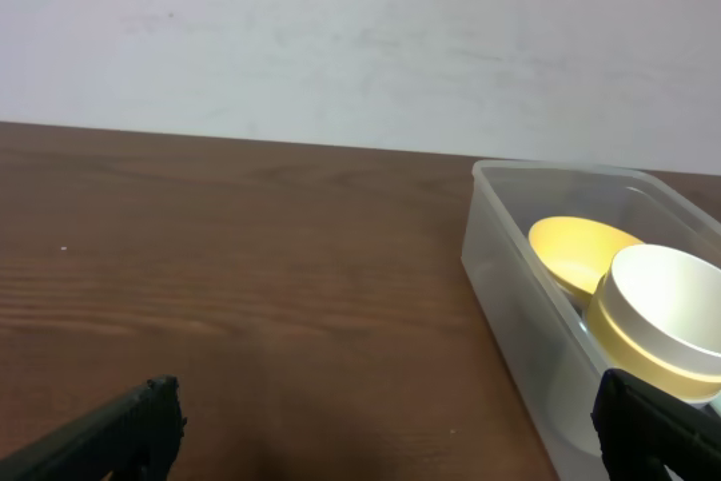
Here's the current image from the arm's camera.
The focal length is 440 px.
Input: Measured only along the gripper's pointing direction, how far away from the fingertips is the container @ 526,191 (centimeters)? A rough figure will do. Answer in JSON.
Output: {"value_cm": 30}
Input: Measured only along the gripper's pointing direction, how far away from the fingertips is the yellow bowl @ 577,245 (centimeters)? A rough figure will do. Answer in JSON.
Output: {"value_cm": 27}
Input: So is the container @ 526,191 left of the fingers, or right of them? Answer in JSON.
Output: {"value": "right"}
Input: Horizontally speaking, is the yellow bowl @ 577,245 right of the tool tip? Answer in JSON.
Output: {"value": true}
